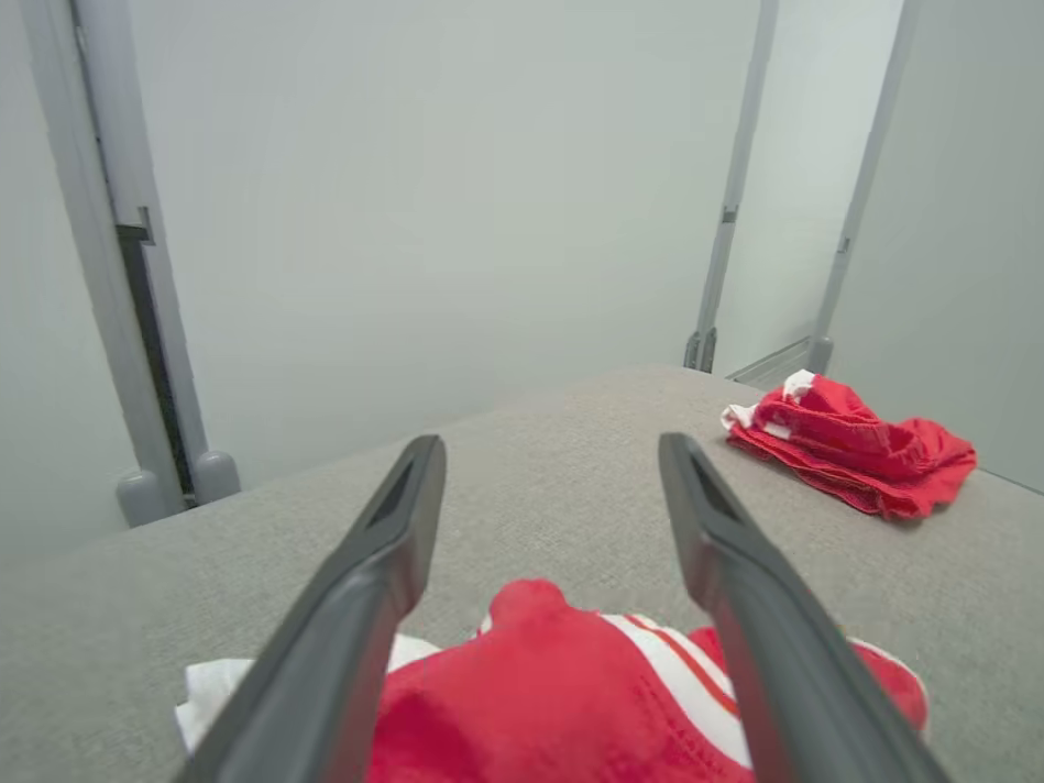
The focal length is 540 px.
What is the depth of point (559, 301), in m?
0.91
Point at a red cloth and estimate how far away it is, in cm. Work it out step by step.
Pixel: (894, 467)
Edge pixels: (755, 407), (957, 491)
Span in the image = √((957 − 755)² + (491 − 407)²) = 219 px
True span ≈ 15.5 cm
Distance from the camera = focal length × true span ÷ span in the image = 540 × 15.5 ÷ 219 = 38.2 cm
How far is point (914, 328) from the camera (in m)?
0.98
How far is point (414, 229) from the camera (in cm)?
67.6
